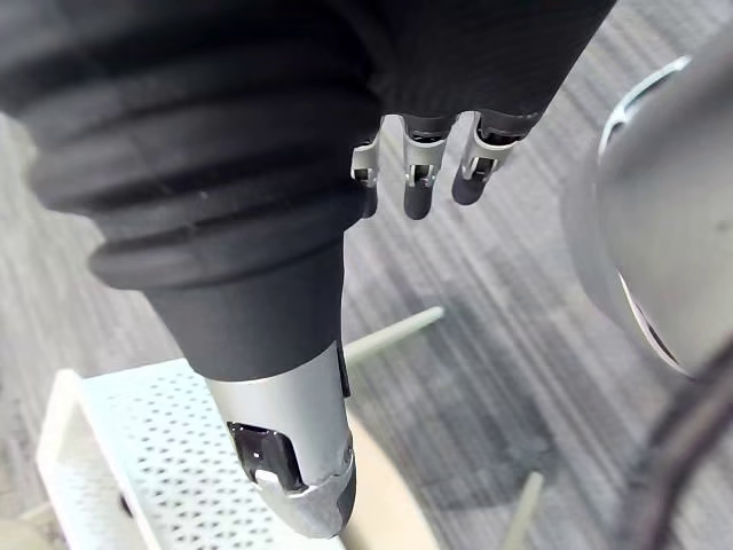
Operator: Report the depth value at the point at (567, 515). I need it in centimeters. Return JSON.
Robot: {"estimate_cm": 58.6}
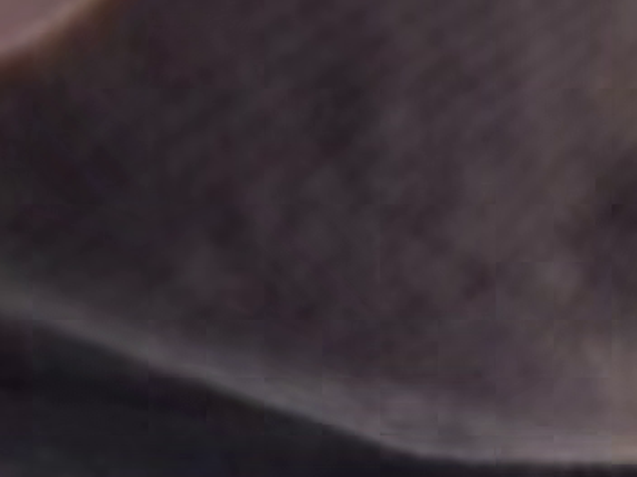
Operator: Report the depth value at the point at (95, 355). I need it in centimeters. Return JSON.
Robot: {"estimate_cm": 7.6}
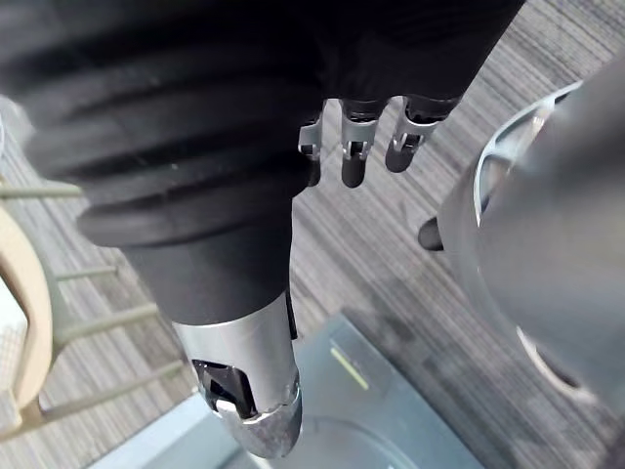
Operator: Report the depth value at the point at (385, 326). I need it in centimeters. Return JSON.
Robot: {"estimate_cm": 62.3}
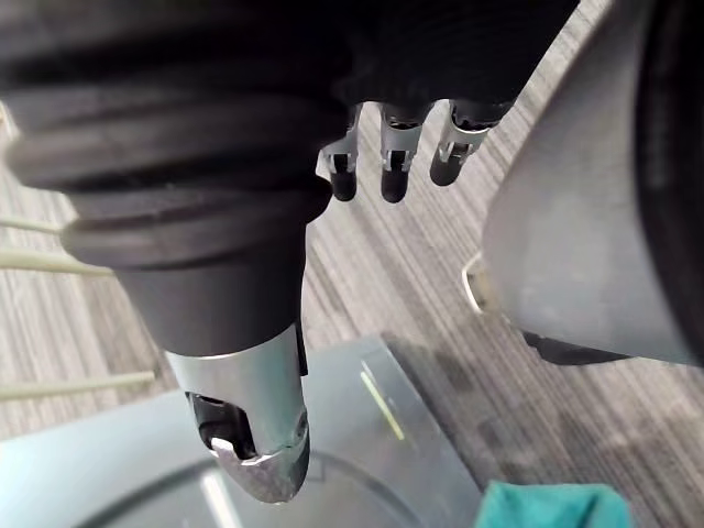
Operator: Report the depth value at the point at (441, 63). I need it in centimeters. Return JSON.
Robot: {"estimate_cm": 7.0}
